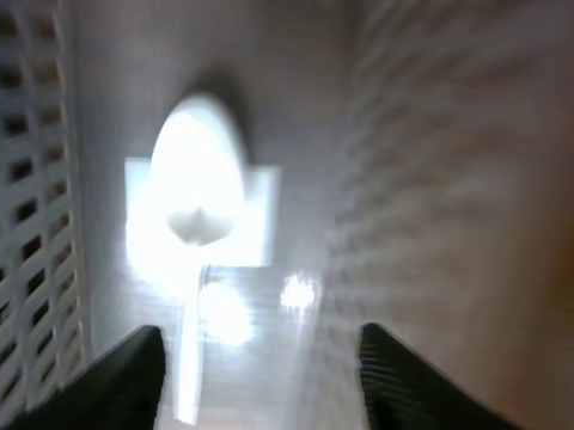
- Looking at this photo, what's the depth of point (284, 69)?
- 0.15 m
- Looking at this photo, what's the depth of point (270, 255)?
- 0.18 m
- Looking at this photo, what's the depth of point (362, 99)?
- 0.15 m
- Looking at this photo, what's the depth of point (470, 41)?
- 0.15 m
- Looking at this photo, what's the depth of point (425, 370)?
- 0.07 m
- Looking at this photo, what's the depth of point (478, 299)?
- 0.20 m
